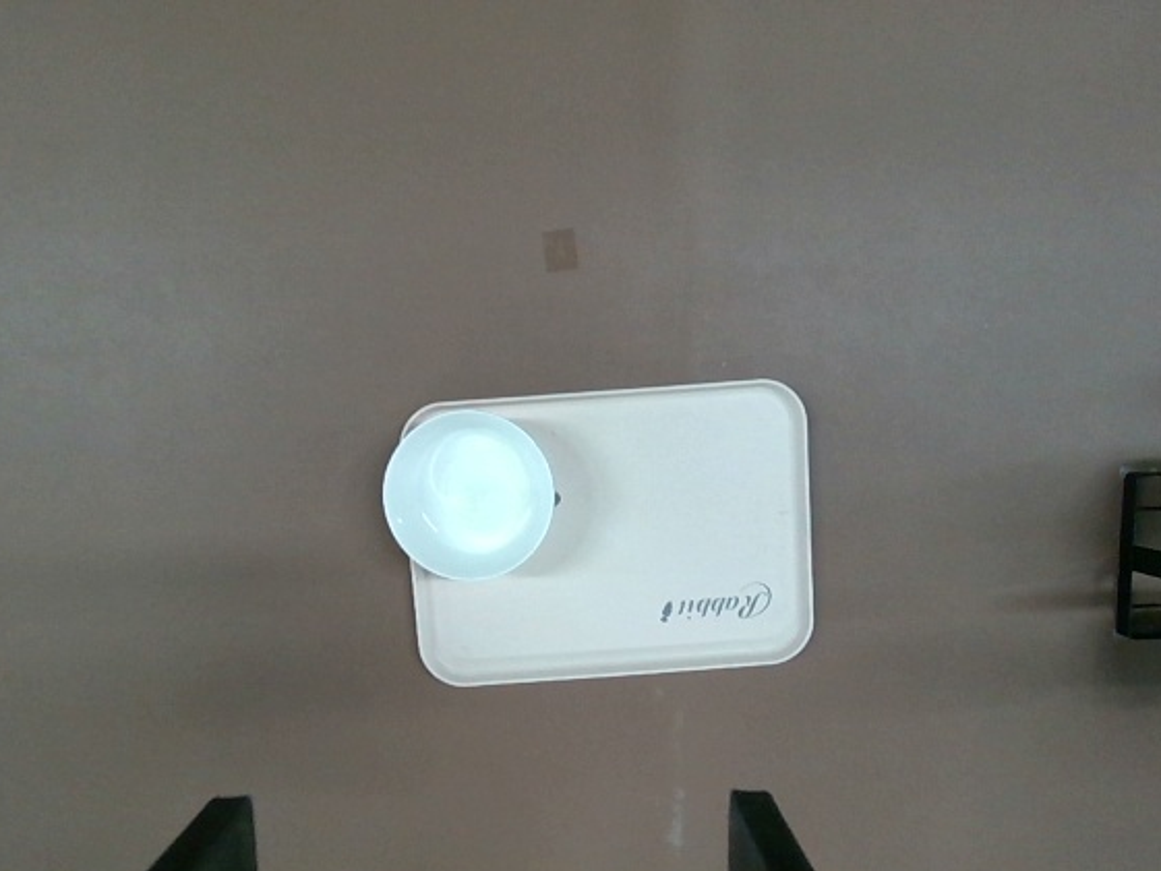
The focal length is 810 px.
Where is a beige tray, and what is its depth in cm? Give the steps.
Location: (706, 495)
Opposite edges: (602, 393), (621, 673)
Size in pixels = sqrt((621 - 602)**2 + (673 - 393)**2) = 281 px
Real size ~ 21.8 cm
Distance from the camera = focal length * real size / size in pixels = 810 * 21.8 / 281 = 62.8 cm
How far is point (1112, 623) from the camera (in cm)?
62.7
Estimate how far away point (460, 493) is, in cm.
59.5
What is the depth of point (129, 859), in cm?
64.6
